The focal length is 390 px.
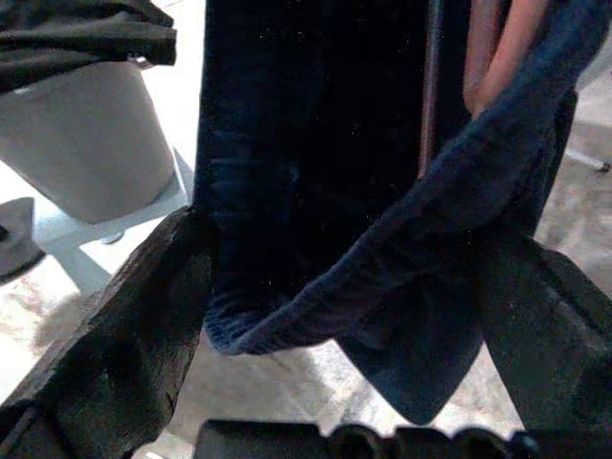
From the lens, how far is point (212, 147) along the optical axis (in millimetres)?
143

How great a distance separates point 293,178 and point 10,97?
498mm

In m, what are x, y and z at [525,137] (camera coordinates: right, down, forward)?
(0.039, -0.016, 0.068)

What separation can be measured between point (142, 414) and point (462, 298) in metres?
0.079

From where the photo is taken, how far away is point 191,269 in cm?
7.6

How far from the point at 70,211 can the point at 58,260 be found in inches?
5.11

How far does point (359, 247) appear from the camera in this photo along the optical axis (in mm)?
78

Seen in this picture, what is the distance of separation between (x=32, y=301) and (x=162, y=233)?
3.442ft

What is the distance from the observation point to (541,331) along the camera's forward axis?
7.0 centimetres

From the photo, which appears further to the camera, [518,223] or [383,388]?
[383,388]

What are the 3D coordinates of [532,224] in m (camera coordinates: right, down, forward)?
(0.055, 0.000, 0.093)

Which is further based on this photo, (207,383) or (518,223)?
(207,383)

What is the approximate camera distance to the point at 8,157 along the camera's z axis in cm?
58.6

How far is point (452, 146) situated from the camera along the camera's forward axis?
6.4 cm

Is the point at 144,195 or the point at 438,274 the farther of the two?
the point at 144,195

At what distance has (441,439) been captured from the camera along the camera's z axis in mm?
56

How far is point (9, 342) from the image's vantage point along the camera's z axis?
2.802 ft
